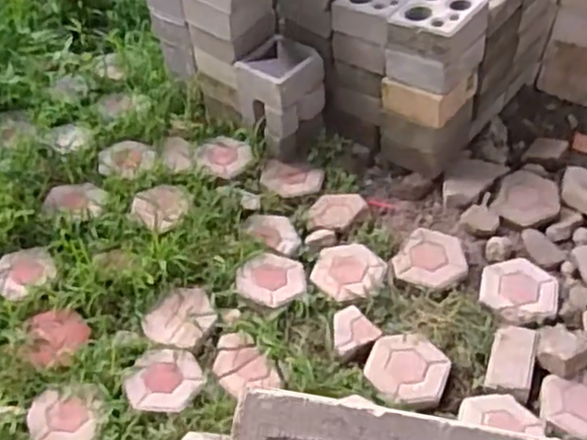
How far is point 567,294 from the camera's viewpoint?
190.5 centimetres

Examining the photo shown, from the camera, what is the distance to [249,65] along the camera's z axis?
220.1cm

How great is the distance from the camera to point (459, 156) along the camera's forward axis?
2243 mm

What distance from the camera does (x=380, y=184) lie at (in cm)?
225.7

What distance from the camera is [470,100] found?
214.0cm

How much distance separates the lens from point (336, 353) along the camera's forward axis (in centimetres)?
179.7

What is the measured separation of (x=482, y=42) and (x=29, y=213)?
1390 mm

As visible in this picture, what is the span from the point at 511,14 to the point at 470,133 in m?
0.374

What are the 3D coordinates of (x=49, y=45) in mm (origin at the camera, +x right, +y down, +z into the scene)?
(-963, -679, 2687)

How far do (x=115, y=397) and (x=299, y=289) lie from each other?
599 mm

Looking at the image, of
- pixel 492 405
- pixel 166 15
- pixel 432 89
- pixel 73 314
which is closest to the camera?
pixel 492 405

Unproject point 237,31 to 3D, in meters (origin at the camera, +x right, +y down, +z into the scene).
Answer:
(-0.175, -0.563, 2.123)

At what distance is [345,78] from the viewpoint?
7.300 feet

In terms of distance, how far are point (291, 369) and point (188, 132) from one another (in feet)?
3.296

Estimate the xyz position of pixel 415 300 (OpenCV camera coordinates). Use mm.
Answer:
(333, 225, 1890)

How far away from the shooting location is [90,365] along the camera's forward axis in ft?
5.550

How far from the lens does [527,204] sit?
2.074 metres

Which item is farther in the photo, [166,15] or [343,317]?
[166,15]

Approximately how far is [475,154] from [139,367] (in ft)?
4.133

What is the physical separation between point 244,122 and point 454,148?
687 millimetres

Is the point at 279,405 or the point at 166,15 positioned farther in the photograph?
the point at 166,15

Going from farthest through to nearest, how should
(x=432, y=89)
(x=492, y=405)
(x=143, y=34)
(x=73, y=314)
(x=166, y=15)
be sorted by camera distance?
(x=143, y=34) → (x=166, y=15) → (x=432, y=89) → (x=73, y=314) → (x=492, y=405)

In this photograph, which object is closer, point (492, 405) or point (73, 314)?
point (492, 405)
